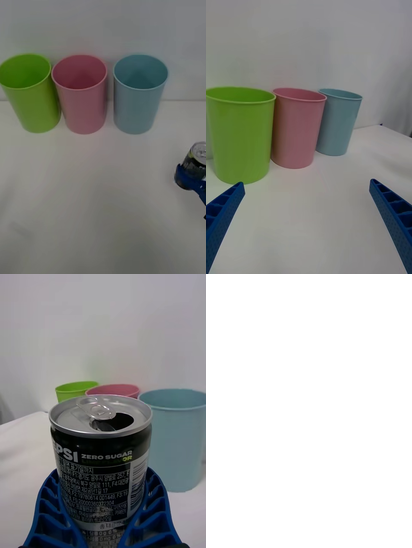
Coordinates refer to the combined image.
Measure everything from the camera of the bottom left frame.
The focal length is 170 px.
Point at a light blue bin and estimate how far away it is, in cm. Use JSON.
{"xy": [181, 436], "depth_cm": 35.5}
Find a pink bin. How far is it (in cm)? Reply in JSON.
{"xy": [113, 390], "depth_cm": 58.7}
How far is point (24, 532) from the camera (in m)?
0.348
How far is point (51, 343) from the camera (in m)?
0.761
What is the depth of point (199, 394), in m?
0.410
